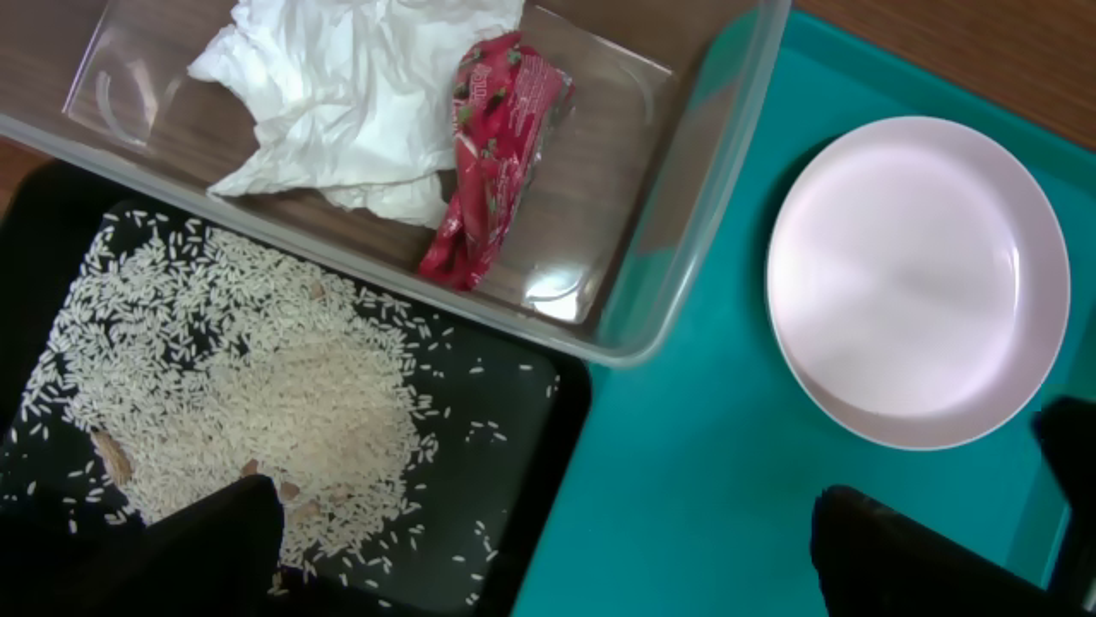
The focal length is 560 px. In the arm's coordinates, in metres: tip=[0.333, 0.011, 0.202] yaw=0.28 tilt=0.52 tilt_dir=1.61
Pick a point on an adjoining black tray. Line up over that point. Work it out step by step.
Adjoining black tray: pixel (492, 479)
Where the gripper would land: (495, 388)
Offset right in the image ≈ 0.000 m
Offset up in the image ≈ -0.049 m
Image right, in the arm's axes = (cos(yaw), sin(yaw)) = (cos(0.28), sin(0.28)) = (0.961, 0.276)
Image up, in the arm's axes = (-sin(yaw), cos(yaw)) = (-0.276, 0.961)
Move = offset right * image right + offset up * image up = 0.000 * (0.961, 0.276) + (-0.049) * (-0.276, 0.961) = (0.014, -0.047) m
New position = tip + move = (0.333, 0.011) + (0.014, -0.047) = (0.347, -0.036) m
Distance to move = sqrt(0.014^2 + (-0.047)^2) = 0.049 m
Lined up already (within 0.02 m)? 0.049 >= 0.02, so no
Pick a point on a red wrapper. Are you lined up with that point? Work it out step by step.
Red wrapper: pixel (511, 93)
Where the gripper would land: (495, 388)
Offset right in the image ≈ 0.003 m
Offset up in the image ≈ 0.142 m
Image right, in the arm's axes = (cos(yaw), sin(yaw)) = (cos(0.28), sin(0.28)) = (0.961, 0.276)
Image up, in the arm's axes = (-sin(yaw), cos(yaw)) = (-0.276, 0.961)
Move = offset right * image right + offset up * image up = 0.003 * (0.961, 0.276) + 0.142 * (-0.276, 0.961) = (-0.036, 0.137) m
New position = tip + move = (0.333, 0.011) + (-0.036, 0.137) = (0.297, 0.148) m
Distance to move = sqrt((-0.036)^2 + 0.137^2) = 0.142 m
Lined up (within 0.02 m)? 0.142 >= 0.02, so no
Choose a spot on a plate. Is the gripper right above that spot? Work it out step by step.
Plate: pixel (918, 273)
Where the gripper would land: (495, 388)
Offset right in the image ≈ 0.248 m
Offset up in the image ≈ 0.068 m
Image right, in the arm's axes = (cos(yaw), sin(yaw)) = (cos(0.28), sin(0.28)) = (0.961, 0.276)
Image up, in the arm's axes = (-sin(yaw), cos(yaw)) = (-0.276, 0.961)
Move = offset right * image right + offset up * image up = 0.248 * (0.961, 0.276) + 0.068 * (-0.276, 0.961) = (0.220, 0.134) m
New position = tip + move = (0.333, 0.011) + (0.220, 0.134) = (0.553, 0.145) m
Distance to move = sqrt(0.220^2 + 0.134^2) = 0.258 m
Lined up (within 0.02 m)? 0.258 >= 0.02, so no
